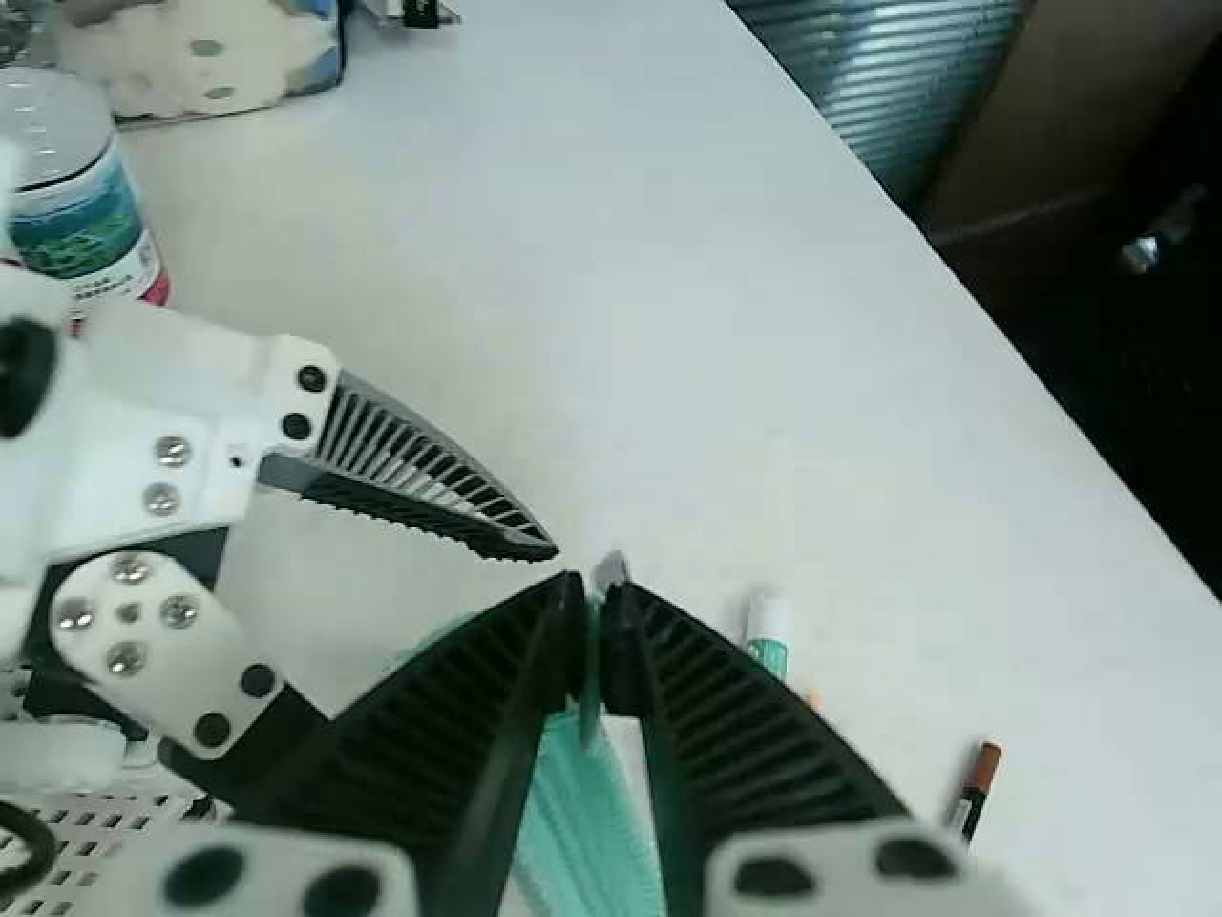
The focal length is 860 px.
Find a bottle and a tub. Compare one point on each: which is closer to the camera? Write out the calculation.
Bottle: pixel (67, 191), depth ~ 31.3 cm
Tub: pixel (199, 48), depth ~ 44.7 cm
Comparison: 31.3 < 44.7
Closer: bottle
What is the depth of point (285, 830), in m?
0.083
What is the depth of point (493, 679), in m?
0.108
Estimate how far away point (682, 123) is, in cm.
59.5
